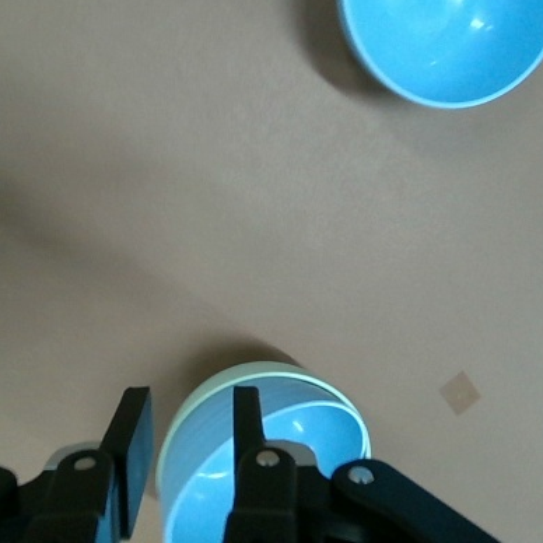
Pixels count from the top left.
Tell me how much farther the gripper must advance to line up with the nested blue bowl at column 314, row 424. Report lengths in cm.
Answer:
19.4 cm forward.
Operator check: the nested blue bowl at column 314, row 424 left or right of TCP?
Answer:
I'd say right.
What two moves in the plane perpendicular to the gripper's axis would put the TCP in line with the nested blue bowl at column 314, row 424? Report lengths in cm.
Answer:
Move the gripper 6.9 cm right and 9.8 cm down.
